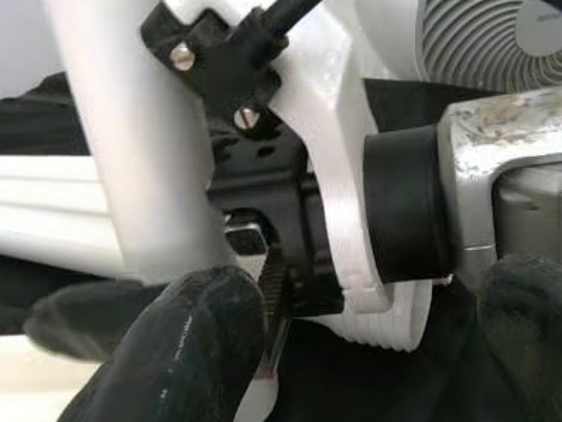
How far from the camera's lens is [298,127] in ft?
0.46

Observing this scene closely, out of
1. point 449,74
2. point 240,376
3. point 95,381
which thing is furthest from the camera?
point 449,74

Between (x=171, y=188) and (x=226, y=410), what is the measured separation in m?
0.09

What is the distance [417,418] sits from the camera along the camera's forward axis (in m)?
0.20

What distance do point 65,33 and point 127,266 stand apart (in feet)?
0.22

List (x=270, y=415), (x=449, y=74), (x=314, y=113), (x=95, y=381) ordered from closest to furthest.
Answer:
(x=95, y=381) < (x=314, y=113) < (x=270, y=415) < (x=449, y=74)

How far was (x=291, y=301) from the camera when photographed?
15.9 cm

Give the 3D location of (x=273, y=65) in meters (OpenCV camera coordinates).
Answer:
(-0.002, -0.033, 0.133)

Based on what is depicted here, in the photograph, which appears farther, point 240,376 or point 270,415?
point 270,415

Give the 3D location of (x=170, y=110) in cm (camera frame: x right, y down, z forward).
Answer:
(-2.8, -2.5, 15.0)

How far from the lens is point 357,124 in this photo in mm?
153

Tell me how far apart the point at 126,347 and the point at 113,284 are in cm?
10.7

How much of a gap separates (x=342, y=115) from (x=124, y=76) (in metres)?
0.05

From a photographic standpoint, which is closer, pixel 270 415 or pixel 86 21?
pixel 86 21

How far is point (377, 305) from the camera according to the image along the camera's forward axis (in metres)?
0.16

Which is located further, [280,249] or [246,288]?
[280,249]

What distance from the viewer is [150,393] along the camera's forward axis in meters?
0.06

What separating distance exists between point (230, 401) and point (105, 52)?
94 mm

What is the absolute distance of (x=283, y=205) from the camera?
5.87 inches

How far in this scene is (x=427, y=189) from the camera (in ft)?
0.48

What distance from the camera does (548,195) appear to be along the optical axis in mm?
137

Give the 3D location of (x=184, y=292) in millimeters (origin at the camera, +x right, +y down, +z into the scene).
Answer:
(-14, 12, 84)

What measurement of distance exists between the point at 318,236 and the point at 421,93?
0.30 meters
